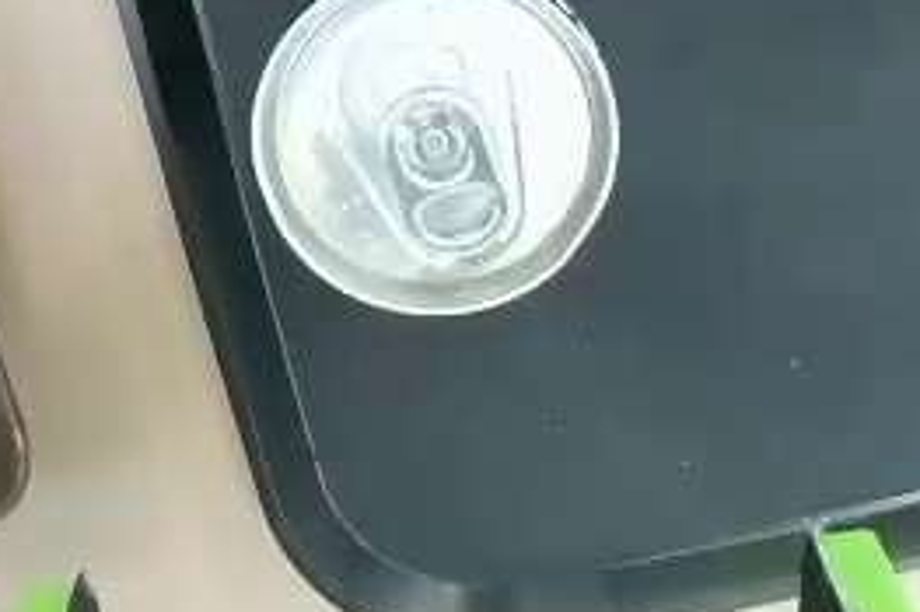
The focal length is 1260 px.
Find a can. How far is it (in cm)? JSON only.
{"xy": [439, 127], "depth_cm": 17.8}
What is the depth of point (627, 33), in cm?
28.8
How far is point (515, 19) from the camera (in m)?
0.17
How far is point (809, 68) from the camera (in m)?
0.29
